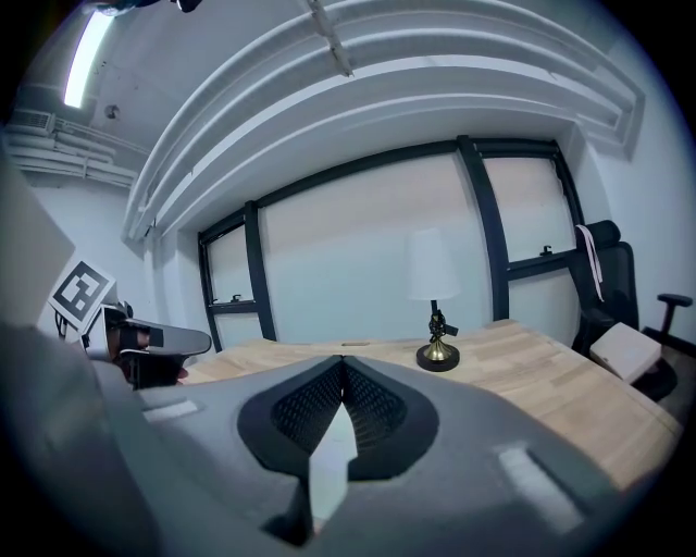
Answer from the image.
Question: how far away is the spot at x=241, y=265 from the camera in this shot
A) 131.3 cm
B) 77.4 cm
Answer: A) 131.3 cm

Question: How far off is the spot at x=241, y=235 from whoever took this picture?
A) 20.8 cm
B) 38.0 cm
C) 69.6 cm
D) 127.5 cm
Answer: D) 127.5 cm

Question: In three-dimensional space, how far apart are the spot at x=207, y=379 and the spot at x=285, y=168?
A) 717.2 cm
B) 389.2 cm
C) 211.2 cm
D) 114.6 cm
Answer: D) 114.6 cm

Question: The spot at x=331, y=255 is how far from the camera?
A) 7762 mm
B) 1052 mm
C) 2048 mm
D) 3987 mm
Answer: B) 1052 mm

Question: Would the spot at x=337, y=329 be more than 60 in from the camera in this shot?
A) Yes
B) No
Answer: B) No

